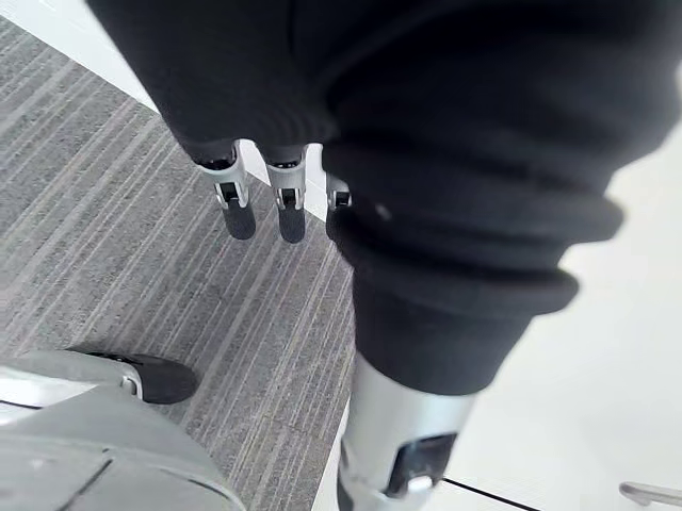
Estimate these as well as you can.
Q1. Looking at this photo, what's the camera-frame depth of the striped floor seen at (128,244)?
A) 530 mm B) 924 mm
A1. A)

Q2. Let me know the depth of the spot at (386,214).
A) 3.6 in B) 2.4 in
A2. B)

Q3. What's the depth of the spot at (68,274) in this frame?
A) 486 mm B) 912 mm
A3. A)

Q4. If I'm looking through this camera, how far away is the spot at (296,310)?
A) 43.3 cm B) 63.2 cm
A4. B)

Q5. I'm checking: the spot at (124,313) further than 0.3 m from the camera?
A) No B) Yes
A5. B)

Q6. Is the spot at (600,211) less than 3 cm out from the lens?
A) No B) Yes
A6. A)

